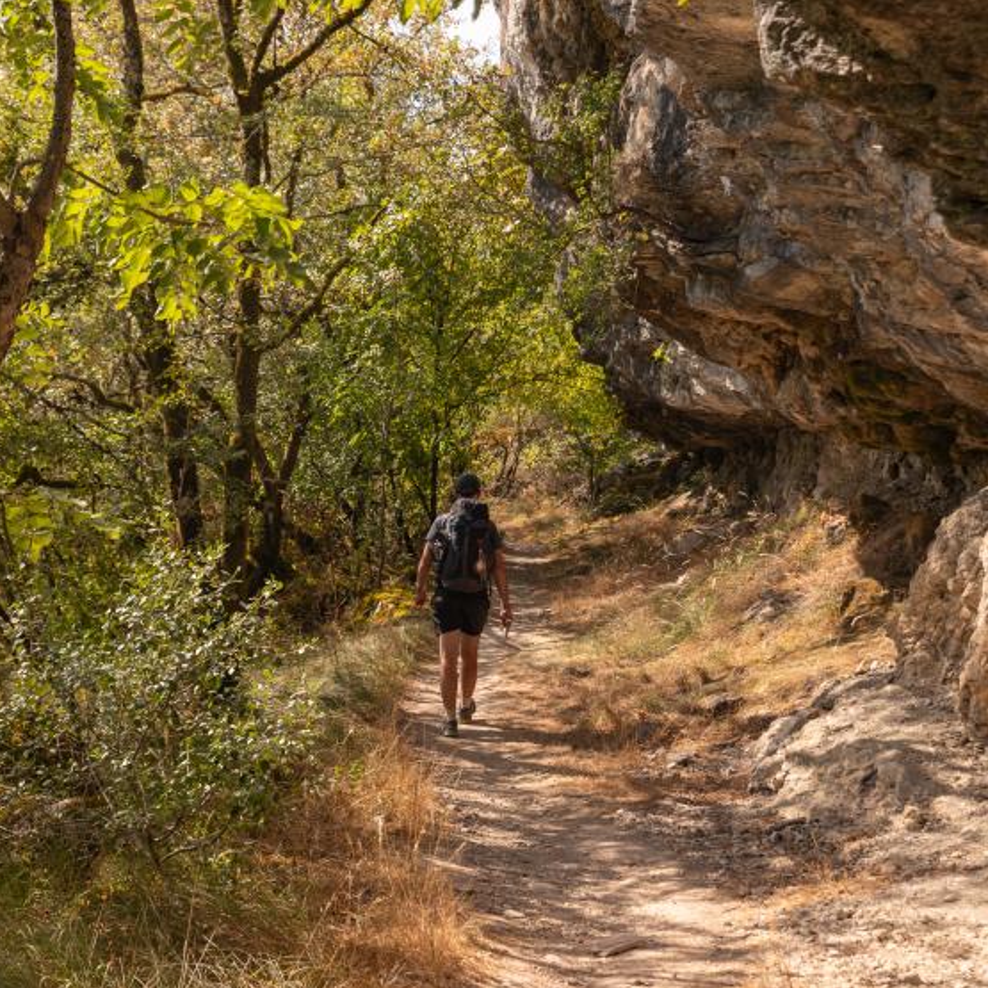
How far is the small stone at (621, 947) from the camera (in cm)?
468.0
